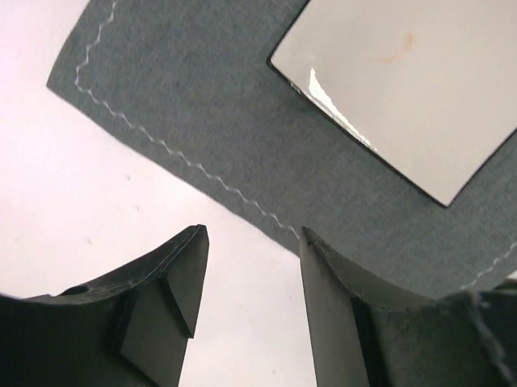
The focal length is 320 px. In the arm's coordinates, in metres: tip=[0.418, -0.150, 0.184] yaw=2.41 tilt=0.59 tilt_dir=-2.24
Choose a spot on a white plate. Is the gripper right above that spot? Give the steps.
White plate: pixel (415, 76)
Where the gripper would land: (267, 161)
Error right in the picture ~ 0.130 m
Error up in the picture ~ 0.080 m
Picture right, in the arm's axes = (cos(yaw), sin(yaw)) = (cos(2.41), sin(2.41)) = (-0.744, 0.668)
Picture up, in the arm's axes = (-sin(yaw), cos(yaw)) = (-0.668, -0.744)
Move = error right * picture right + error up * picture up = 0.130 * (-0.744, 0.668) + 0.080 * (-0.668, -0.744) = (-0.150, 0.027) m
New position = tip + move = (0.418, -0.150) + (-0.150, 0.027) = (0.268, -0.123) m
Distance to move = sqrt((-0.150)**2 + 0.027**2) = 0.152 m
Lined up (within 0.02 m)? 0.152 >= 0.02, so no
